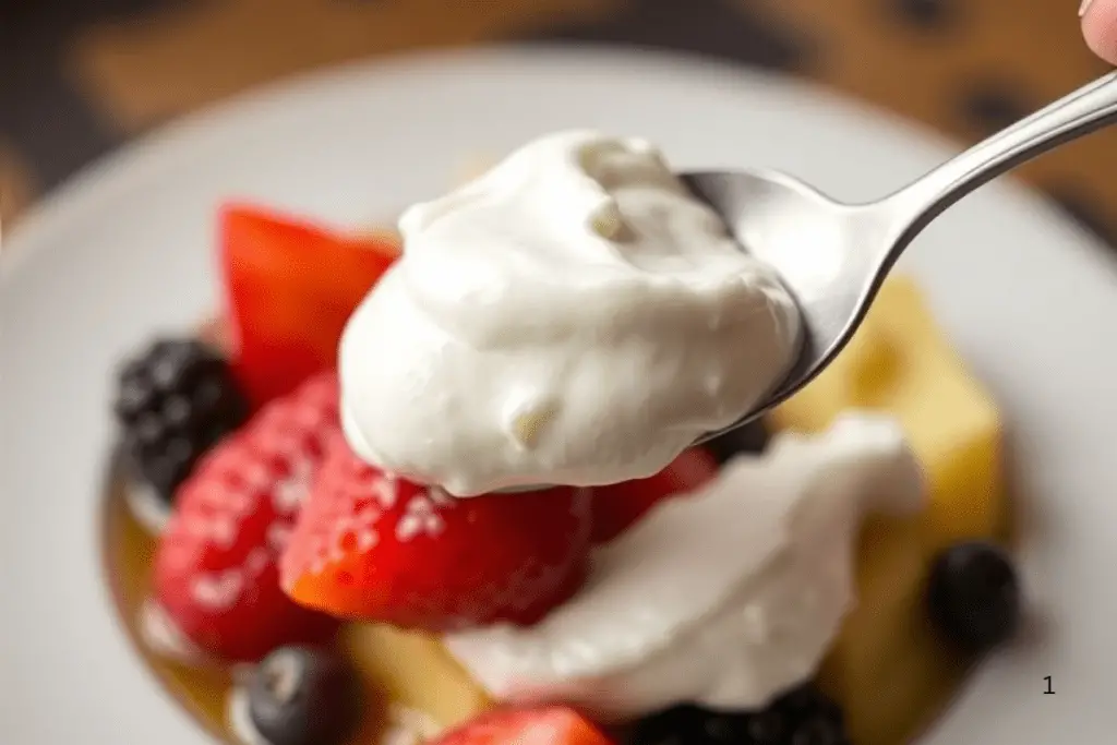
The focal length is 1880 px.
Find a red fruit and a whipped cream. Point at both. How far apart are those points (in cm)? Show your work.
Red fruit: at (432, 550), depth ≈ 22.8 cm
Whipped cream: at (712, 586), depth ≈ 24.0 cm
Offset across the image ≈ 3.5 cm
Depth offset = 24.0 - 22.8 = 1.2 cm
Straight-line distance = √(offset across the image² + depth offset²) = √(3.5² + 1.2²) = 3.7 cm
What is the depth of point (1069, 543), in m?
0.266
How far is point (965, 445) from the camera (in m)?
0.261
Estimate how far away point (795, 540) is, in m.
0.245
